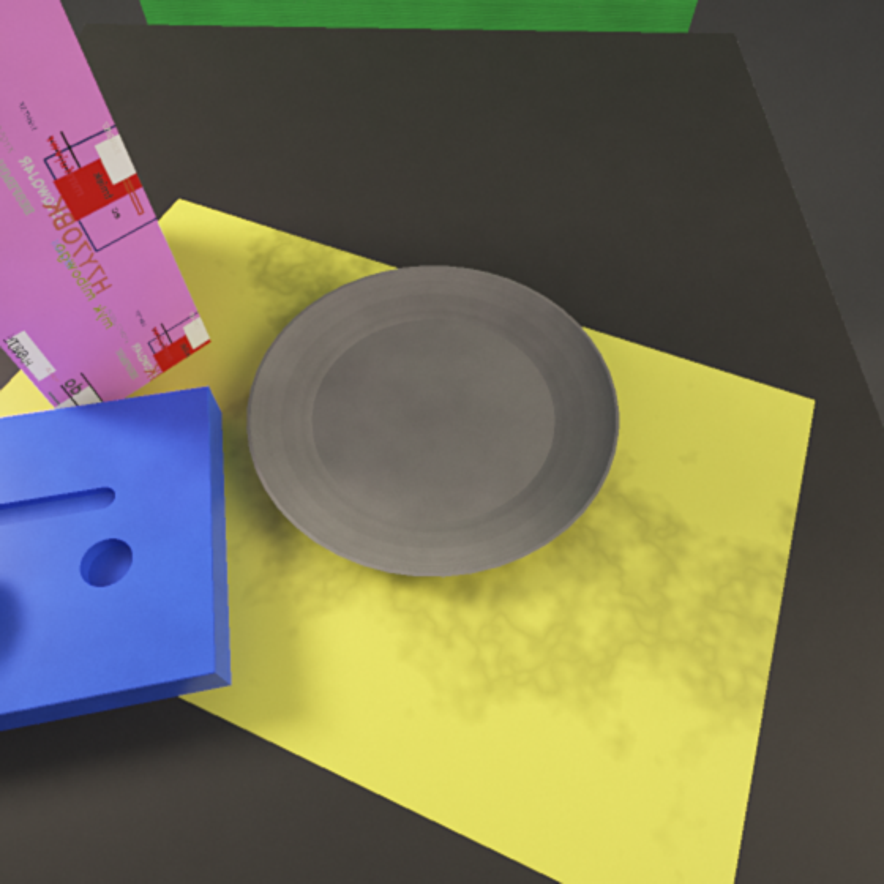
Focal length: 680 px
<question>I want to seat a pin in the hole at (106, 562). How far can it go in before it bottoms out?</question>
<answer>8 mm.</answer>
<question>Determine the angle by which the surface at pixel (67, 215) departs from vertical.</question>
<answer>0°.</answer>
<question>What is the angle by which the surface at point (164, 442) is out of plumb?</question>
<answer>90°.</answer>
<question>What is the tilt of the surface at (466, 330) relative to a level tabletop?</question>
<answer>1°.</answer>
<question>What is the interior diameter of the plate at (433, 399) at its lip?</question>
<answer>180 mm.</answer>
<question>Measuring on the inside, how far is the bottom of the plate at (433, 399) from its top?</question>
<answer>11 mm.</answer>
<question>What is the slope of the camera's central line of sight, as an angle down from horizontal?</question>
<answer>59°.</answer>
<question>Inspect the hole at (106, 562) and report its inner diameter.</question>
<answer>21 mm.</answer>
